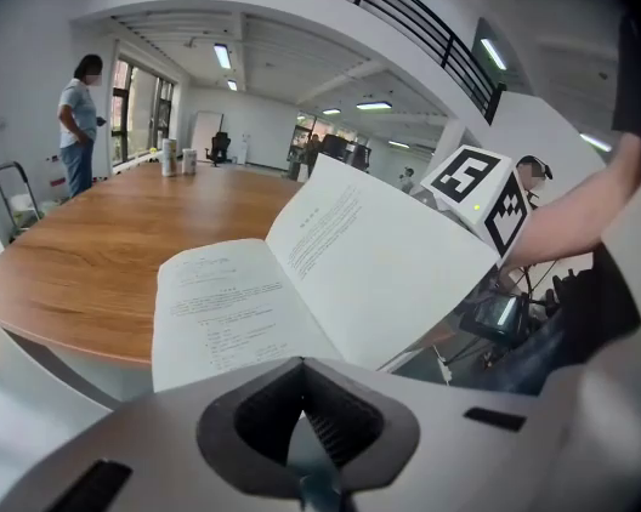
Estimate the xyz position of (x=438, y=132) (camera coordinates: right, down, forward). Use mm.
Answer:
(2710, -2782, 3419)

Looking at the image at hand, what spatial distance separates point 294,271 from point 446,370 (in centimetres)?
170.5

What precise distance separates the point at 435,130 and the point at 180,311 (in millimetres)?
5175

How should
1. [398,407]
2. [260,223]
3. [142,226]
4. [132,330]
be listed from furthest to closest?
[260,223]
[142,226]
[132,330]
[398,407]

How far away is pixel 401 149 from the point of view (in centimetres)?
457.9

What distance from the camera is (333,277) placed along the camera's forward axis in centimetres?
20.9

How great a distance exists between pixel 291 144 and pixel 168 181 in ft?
16.685

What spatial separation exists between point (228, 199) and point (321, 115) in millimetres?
5255

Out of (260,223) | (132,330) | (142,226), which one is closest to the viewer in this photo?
(132,330)

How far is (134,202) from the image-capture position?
1.122 feet

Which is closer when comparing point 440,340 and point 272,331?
point 272,331

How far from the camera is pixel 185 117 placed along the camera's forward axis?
4.069 m

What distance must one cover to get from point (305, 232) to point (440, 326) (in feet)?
1.084

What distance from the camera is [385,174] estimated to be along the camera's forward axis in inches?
192.15

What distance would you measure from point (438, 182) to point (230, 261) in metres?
0.266

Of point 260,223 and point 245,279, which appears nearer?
point 245,279

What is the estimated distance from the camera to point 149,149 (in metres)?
3.478

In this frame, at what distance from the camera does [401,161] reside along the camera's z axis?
15.388 feet

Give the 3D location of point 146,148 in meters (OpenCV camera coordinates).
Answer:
(-4.664, -3.092, 3.370)

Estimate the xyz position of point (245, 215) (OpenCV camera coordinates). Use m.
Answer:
(-0.196, -0.111, 0.458)

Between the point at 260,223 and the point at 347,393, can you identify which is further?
the point at 260,223

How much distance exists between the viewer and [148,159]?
3.034m

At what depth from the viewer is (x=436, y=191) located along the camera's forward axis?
158mm
